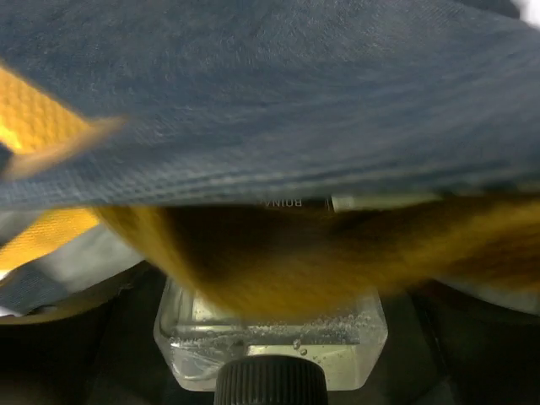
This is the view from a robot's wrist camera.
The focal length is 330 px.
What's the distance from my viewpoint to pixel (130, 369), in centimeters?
Looks like 8.2 centimeters.

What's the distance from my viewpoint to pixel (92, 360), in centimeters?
Looks like 6.7 centimeters.

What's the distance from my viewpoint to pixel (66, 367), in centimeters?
Looks like 5.9 centimeters.

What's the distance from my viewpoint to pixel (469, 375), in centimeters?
Looks like 6.0 centimeters.

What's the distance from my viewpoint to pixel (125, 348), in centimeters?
Looks like 8.0 centimeters.

